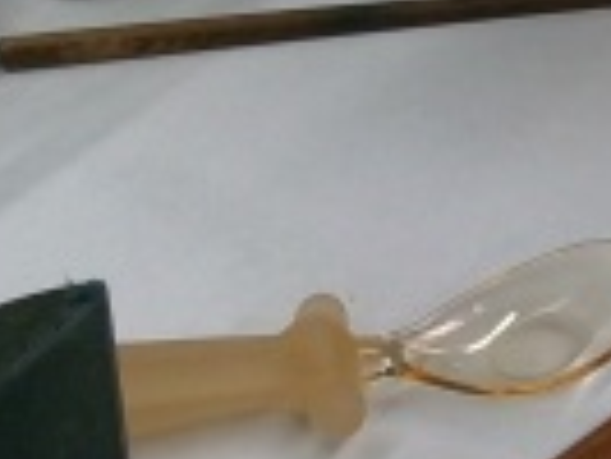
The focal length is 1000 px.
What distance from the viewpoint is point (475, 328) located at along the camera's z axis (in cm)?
17.4

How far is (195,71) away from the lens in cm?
23.0

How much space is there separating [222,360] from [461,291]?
0.047 metres

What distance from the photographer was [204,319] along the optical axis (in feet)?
0.594

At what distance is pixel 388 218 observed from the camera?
0.196 m

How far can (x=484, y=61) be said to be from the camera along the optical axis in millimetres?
228

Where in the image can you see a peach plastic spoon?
(512, 328)

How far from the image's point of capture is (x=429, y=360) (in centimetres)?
16.8

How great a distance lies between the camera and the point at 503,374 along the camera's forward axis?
0.545ft

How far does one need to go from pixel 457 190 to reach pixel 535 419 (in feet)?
0.183

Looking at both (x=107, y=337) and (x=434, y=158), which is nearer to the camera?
(x=107, y=337)

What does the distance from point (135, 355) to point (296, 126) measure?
0.242ft

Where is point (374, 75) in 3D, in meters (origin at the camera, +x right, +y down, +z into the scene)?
(0.016, -0.034, 0.226)

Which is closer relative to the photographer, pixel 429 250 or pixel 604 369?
pixel 604 369

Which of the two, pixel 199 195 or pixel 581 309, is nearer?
pixel 581 309

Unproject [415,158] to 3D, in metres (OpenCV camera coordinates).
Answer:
(0.023, -0.015, 0.207)

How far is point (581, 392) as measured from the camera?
164 mm
